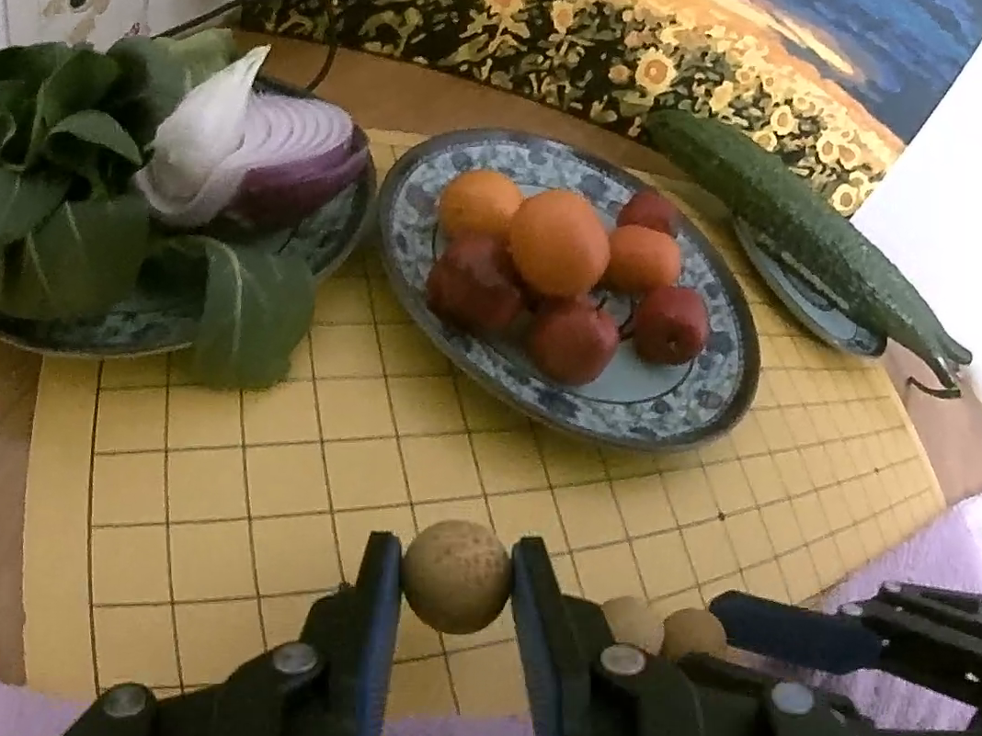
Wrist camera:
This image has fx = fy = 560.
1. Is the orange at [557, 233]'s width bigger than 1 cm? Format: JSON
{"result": true}
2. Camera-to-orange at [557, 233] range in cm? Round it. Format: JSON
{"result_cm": 16}
